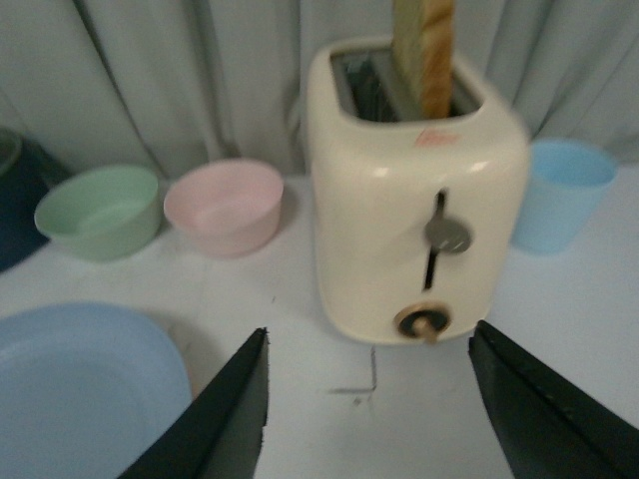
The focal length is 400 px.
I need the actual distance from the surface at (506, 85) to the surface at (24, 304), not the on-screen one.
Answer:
My estimate is 51.4 centimetres.
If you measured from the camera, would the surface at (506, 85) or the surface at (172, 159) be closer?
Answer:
The surface at (506, 85) is closest.
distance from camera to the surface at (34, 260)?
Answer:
It's about 41.7 centimetres away.
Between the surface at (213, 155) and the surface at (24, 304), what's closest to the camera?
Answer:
The surface at (24, 304) is closest.
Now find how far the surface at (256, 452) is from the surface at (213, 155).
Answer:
Roughly 41.3 centimetres.
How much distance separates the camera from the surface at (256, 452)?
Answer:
About 8.4 centimetres from the camera.
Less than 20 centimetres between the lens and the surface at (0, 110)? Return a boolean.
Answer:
False
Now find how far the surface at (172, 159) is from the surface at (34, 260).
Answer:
Just about 18.3 centimetres.
